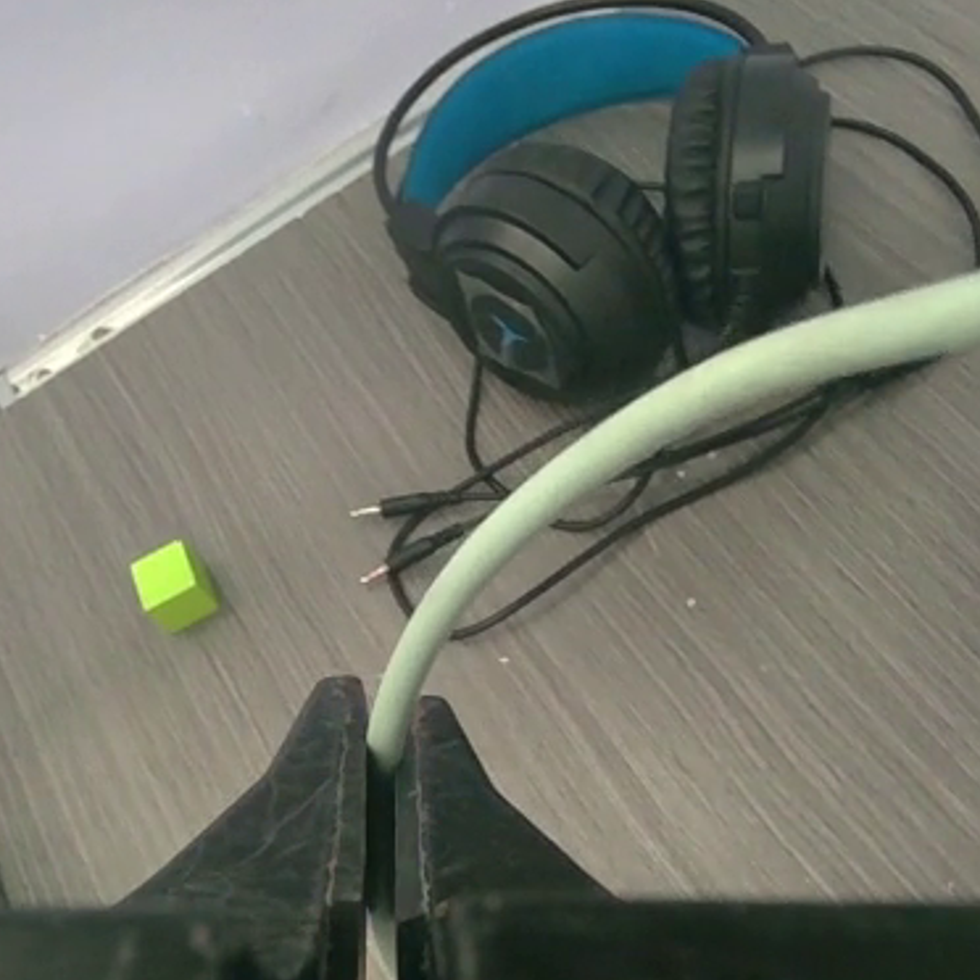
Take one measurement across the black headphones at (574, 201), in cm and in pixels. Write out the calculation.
Physical size: about 17.2 cm
Edge pixels: (408, 281), (818, 86)
Size in the image = sqrt((818 - 408)^2 + (281 - 86)^2) = 454 px
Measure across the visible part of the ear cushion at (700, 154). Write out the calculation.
Physical size: about 9.1 cm
Edge pixels: (693, 319), (704, 64)
Size in the image = sqrt((704 - 693)^2 + (319 - 64)^2) = 255 px
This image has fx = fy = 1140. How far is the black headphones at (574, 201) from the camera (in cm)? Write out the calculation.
Depth = focal length * physical size / size in the image = 1140 * 17.2 / 454 = 43.2 cm
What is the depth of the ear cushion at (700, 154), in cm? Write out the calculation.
Depth = focal length * physical size / size in the image = 1140 * 9.1 / 255 = 40.7 cm
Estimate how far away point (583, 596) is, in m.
0.440
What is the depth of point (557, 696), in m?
0.425
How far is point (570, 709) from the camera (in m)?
0.421
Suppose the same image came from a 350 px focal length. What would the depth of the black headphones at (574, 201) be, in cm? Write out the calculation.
Depth = focal length * physical size / size in the image = 350 * 17.2 / 454 = 13.3 cm
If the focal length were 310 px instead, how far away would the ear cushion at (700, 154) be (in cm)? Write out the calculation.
Depth = focal length * physical size / size in the image = 310 * 9.1 / 255 = 11.1 cm
